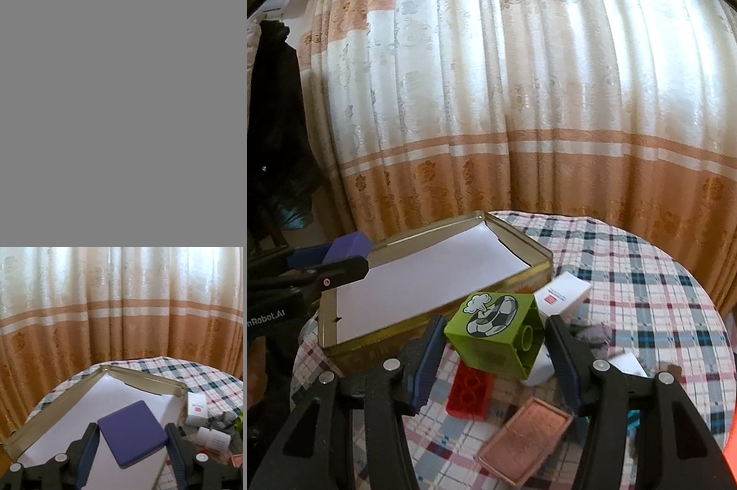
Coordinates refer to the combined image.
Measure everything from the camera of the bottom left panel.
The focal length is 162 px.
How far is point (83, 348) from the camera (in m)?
0.605
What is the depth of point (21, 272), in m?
0.416
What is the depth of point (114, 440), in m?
0.102
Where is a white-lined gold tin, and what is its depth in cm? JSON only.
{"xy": [179, 388], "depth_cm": 31.4}
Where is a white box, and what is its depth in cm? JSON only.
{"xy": [196, 413], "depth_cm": 27.3}
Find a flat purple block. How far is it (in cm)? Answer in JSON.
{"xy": [132, 433], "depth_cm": 10.5}
